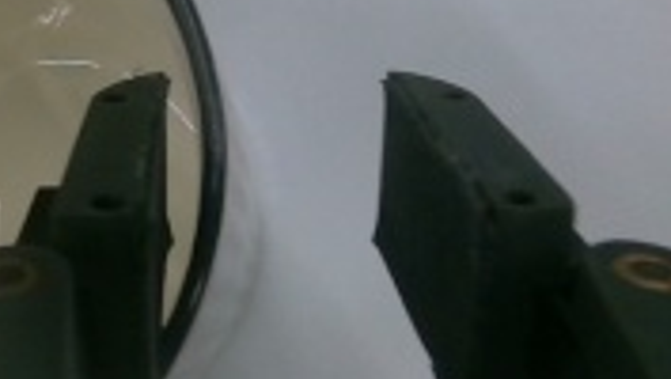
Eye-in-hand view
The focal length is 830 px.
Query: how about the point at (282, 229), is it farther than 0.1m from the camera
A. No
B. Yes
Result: B
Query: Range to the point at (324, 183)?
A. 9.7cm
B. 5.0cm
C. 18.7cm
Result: C
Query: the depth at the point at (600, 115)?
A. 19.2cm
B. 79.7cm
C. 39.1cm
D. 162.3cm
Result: A
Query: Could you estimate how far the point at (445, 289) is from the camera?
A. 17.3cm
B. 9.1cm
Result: B
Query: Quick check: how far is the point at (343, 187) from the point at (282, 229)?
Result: 1.6cm
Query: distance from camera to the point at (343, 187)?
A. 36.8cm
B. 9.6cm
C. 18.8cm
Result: C
